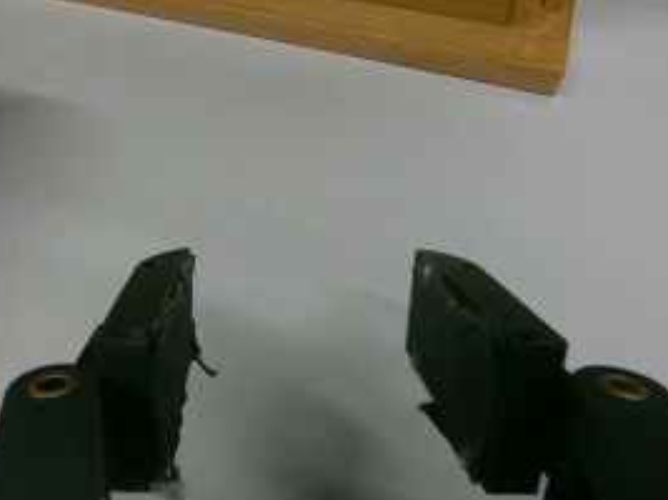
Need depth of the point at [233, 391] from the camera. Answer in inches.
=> 5.0
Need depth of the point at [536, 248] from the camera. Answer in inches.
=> 6.2
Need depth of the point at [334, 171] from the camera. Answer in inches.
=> 6.7
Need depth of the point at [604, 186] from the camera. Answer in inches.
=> 6.8
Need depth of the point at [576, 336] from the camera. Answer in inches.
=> 5.6
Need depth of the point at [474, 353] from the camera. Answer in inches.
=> 3.1
